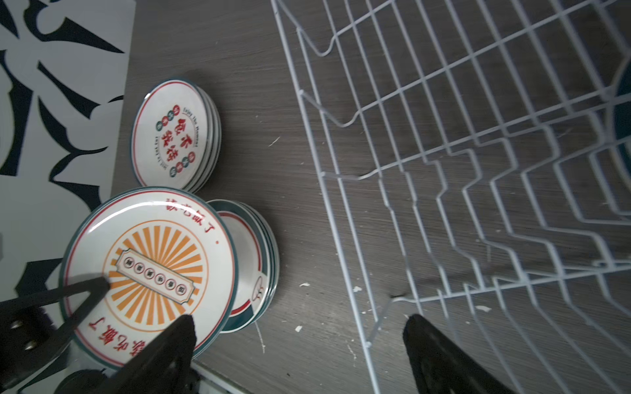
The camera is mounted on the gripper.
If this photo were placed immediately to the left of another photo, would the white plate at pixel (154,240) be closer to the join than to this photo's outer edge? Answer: No
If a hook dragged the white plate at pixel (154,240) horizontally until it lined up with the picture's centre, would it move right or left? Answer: Right
